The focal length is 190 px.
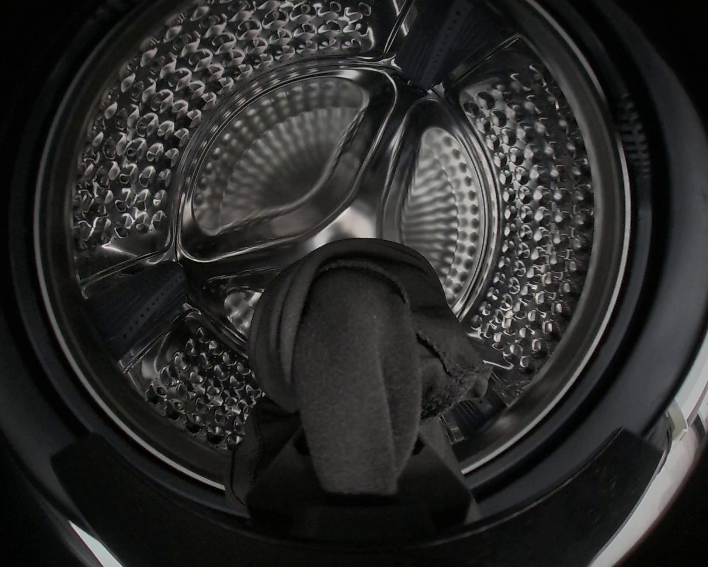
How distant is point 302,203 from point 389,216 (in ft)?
0.347

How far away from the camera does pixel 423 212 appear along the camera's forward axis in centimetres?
24.7

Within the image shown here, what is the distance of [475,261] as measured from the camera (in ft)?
0.959

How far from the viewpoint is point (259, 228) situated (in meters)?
0.223

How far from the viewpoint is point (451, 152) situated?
0.763 ft

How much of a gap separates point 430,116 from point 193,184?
13.82 inches

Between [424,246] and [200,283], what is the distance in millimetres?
340

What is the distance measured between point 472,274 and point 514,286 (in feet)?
0.245

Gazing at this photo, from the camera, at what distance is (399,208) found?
22.7 centimetres

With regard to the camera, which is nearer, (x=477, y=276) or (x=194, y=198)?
(x=194, y=198)

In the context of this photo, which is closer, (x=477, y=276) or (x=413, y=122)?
(x=413, y=122)

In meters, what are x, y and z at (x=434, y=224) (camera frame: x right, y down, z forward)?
(0.118, -0.086, 0.261)

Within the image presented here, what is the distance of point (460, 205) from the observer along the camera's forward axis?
26.4cm

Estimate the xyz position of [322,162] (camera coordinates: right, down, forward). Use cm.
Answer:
(-3.9, -14.8, 20.9)

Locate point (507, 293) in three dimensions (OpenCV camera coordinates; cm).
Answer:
(23.9, 1.6, 24.9)

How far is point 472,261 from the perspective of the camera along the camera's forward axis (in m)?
0.294

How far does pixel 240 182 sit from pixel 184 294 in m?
0.175

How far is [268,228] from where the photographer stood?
0.725 feet

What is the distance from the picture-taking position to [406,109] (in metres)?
0.199

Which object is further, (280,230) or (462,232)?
(462,232)

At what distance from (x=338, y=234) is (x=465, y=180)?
0.220m
